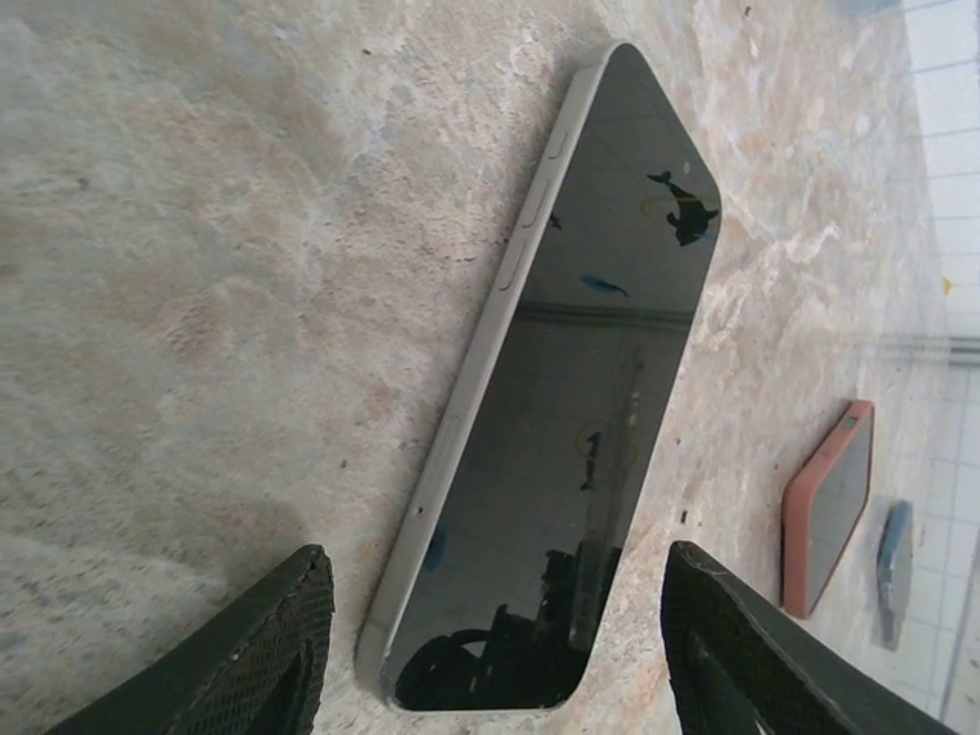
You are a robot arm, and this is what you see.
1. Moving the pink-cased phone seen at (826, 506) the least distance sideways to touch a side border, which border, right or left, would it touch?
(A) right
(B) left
A
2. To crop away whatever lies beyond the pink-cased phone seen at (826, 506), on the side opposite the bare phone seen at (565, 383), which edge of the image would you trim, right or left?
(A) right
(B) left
A
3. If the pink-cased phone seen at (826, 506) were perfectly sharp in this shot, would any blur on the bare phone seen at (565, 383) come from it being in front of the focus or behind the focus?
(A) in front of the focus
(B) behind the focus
A
